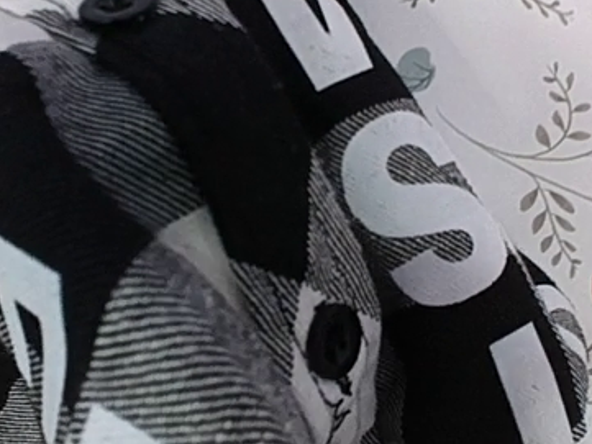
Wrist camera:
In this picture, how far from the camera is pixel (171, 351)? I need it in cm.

6.1

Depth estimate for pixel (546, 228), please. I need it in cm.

15.2

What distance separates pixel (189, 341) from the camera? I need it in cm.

6.2

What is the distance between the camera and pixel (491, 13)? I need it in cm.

15.9

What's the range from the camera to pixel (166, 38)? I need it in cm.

8.5

